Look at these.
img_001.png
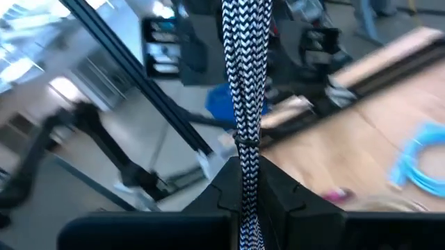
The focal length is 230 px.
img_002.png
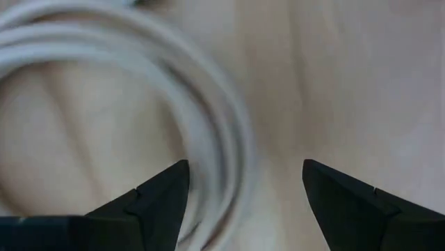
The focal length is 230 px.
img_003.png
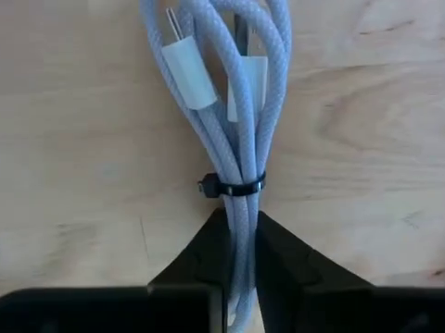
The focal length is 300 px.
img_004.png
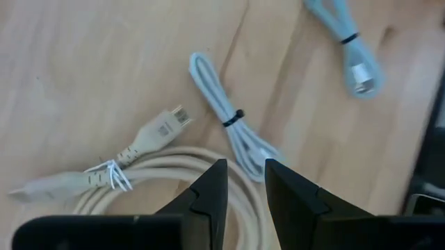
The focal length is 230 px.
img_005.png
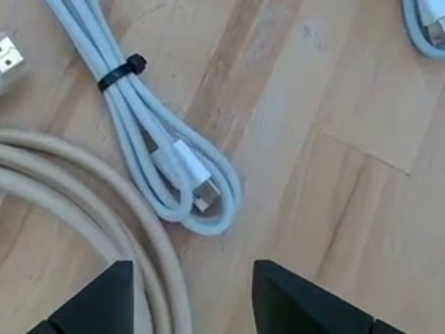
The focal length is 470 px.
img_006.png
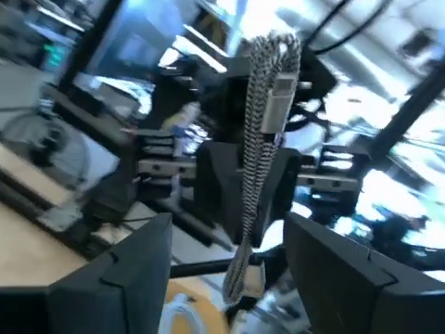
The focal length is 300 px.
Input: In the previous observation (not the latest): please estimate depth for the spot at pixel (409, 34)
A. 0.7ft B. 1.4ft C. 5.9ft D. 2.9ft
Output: A
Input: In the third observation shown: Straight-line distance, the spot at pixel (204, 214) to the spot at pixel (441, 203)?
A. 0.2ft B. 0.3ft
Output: B
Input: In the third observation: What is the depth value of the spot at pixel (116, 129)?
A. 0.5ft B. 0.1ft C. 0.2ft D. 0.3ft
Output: D
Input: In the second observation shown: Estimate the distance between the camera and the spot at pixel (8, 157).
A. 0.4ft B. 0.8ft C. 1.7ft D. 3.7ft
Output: A
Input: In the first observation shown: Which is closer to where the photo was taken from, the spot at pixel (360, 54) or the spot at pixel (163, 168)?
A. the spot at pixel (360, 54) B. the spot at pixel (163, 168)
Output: A
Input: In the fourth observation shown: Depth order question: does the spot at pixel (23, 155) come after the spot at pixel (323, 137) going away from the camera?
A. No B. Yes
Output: A
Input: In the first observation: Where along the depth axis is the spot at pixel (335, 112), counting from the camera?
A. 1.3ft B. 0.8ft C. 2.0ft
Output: C
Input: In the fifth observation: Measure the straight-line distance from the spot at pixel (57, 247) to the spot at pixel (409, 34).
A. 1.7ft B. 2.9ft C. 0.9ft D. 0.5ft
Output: D
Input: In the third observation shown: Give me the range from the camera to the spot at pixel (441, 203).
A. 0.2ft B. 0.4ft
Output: B
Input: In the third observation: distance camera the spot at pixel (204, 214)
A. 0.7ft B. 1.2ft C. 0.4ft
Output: C
